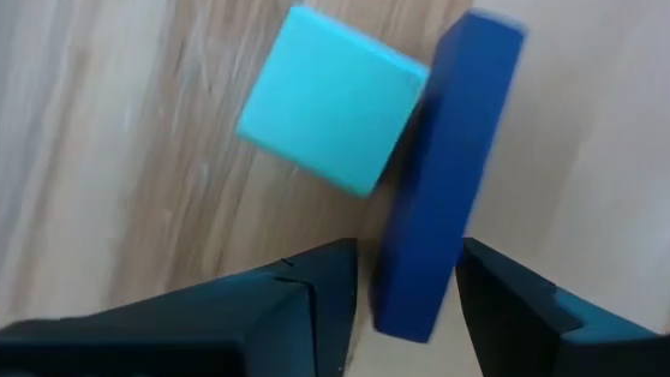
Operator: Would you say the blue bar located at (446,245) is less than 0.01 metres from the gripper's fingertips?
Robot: No.
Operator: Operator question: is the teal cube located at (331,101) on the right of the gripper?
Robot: No.
